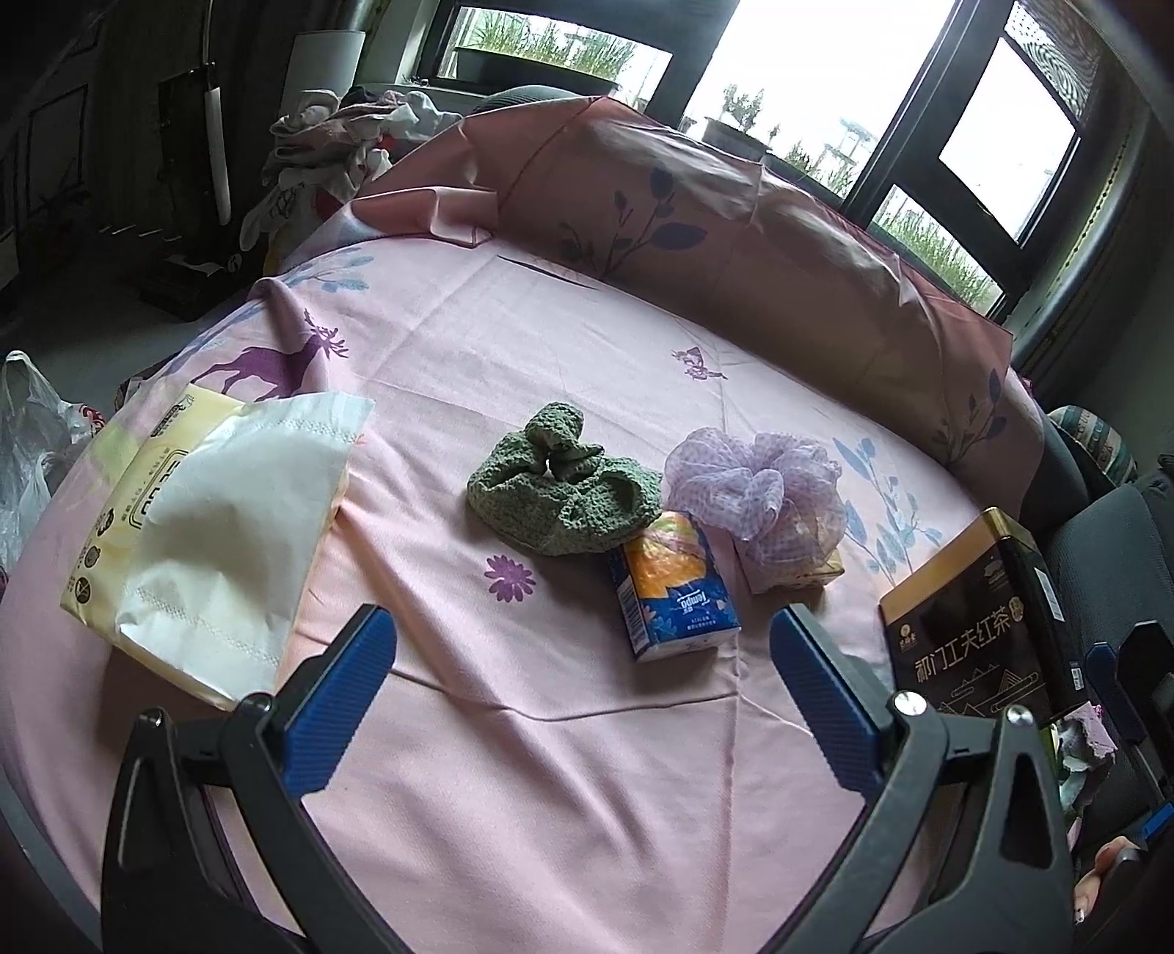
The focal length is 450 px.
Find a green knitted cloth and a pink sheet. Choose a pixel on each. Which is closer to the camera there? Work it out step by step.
Green knitted cloth: pixel (548, 492), depth ≈ 22.1 cm
Pink sheet: pixel (532, 789), depth ≈ 14.5 cm
Compare the depths: 14.5 < 22.1
Closer to the camera: pink sheet
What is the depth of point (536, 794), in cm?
14.4
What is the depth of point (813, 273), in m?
0.463
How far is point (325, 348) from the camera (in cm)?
23.5
